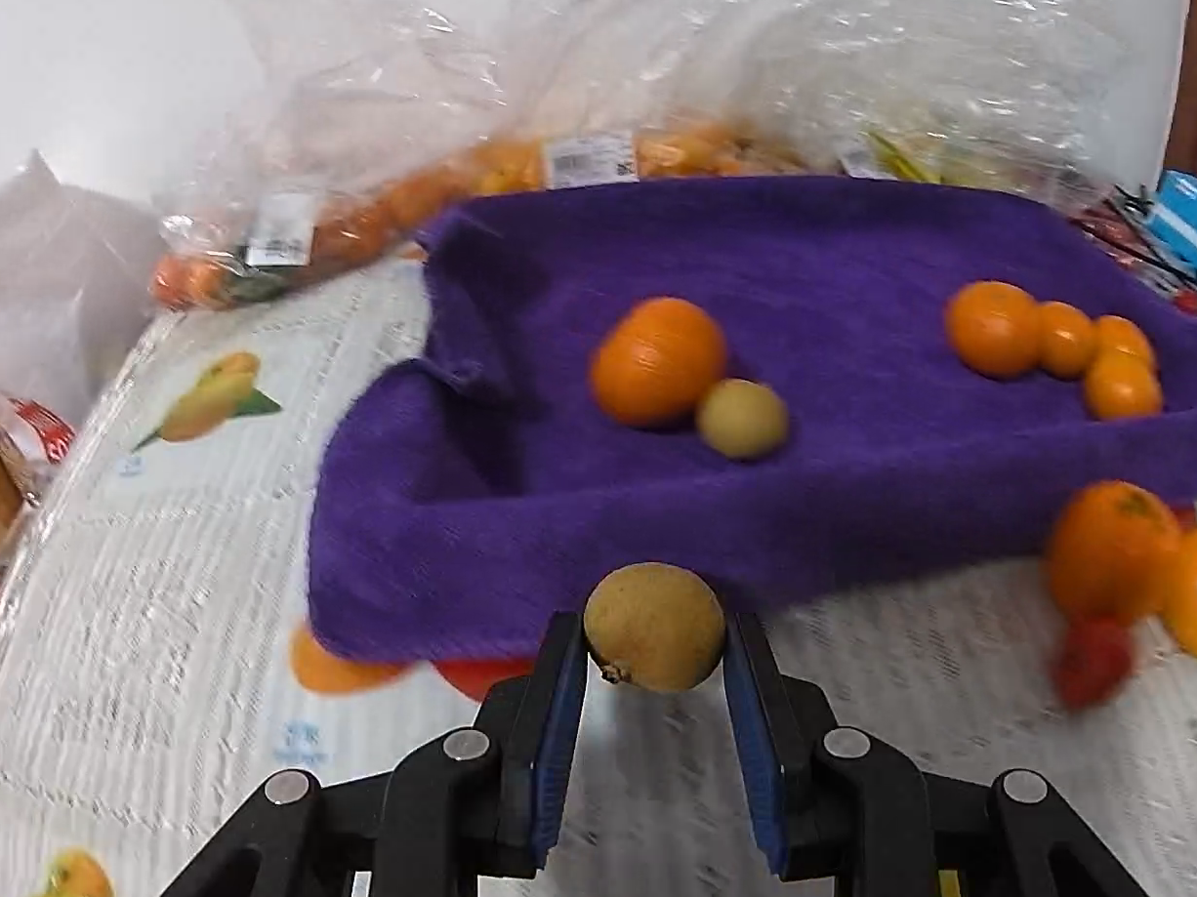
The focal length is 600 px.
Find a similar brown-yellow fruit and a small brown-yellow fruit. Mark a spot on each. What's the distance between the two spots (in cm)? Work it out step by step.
Similar brown-yellow fruit: at (742, 419), depth ≈ 17.3 cm
Small brown-yellow fruit: at (654, 627), depth ≈ 11.0 cm
Difference across the image ≈ 5.2 cm
Depth difference = 17.3 − 11.0 = 6.3 cm
Total distance = √(difference across the image² + depth difference²) = √(5.2² + 6.3²) = 8.2 cm
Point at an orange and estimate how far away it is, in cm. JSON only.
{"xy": [659, 360], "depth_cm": 17.1}
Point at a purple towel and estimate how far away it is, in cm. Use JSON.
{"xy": [820, 270], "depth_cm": 27.3}
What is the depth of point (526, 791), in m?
0.071
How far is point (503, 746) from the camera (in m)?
0.079
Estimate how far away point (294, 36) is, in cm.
18.7
